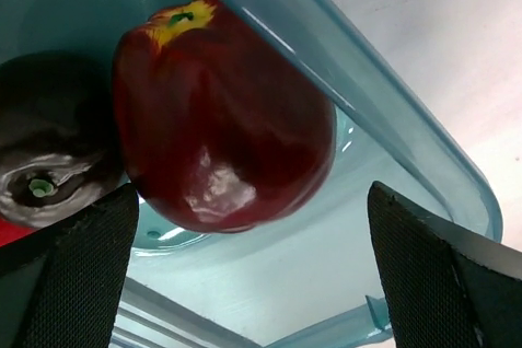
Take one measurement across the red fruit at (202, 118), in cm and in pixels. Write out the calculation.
Actual span ≈ 7.9 cm
Opposite edges: (119, 43), (300, 205)
Span in pixels = √((300 - 119)² + (205 - 43)²) = 243 px
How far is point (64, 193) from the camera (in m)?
0.149
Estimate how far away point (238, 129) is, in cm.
12.3
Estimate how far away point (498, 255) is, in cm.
8.5
